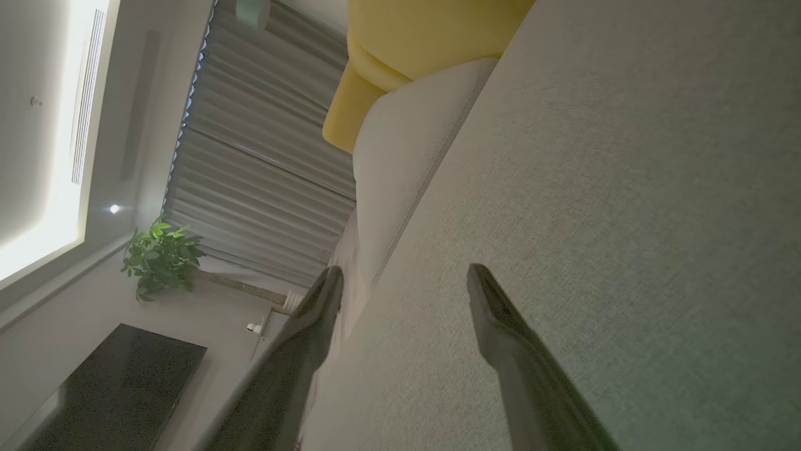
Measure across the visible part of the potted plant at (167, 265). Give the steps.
Physical span ≈ 66.0 cm
Endpoints: (147, 230), (181, 288)
Span in the image = sqrt((181 - 147)^2 + (288 - 230)^2) = 67 px
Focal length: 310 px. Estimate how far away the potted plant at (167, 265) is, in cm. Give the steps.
Distance from the camera = focal length * physical span / span in the image = 310 * 66.0 / 67 = 305.4 cm
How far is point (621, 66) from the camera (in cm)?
18.5
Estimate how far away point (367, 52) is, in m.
1.463
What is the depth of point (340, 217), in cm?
398.3
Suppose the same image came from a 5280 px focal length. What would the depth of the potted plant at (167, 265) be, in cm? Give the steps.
Distance from the camera = focal length * physical span / span in the image = 5280 * 66.0 / 67 = 5201.2 cm
